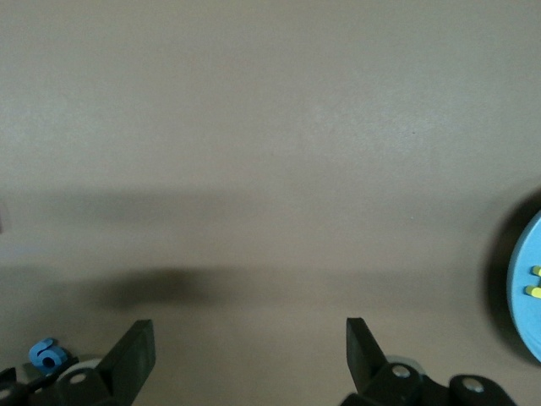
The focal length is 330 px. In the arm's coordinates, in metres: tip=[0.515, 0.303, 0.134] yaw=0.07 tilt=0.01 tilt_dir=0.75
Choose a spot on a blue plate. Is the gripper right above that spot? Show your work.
Blue plate: at (525, 306)
Where the gripper would land: (258, 252)
Offset right in the image ≈ 0.252 m
Offset up in the image ≈ -0.057 m
Image right, in the arm's axes = (cos(yaw), sin(yaw)) = (cos(0.07), sin(0.07)) = (0.998, 0.070)
Image up, in the arm's axes = (-sin(yaw), cos(yaw)) = (-0.070, 0.998)
Move = offset right * image right + offset up * image up = 0.252 * (0.998, 0.070) + (-0.057) * (-0.070, 0.998) = (0.255, -0.039) m
Goal = tip + move = (0.515, 0.303) + (0.255, -0.039) = (0.770, 0.264) m
Distance to move = sqrt(0.255^2 + (-0.039)^2) = 0.258 m
Lined up (within 0.02 m)? 0.258 >= 0.02, so no
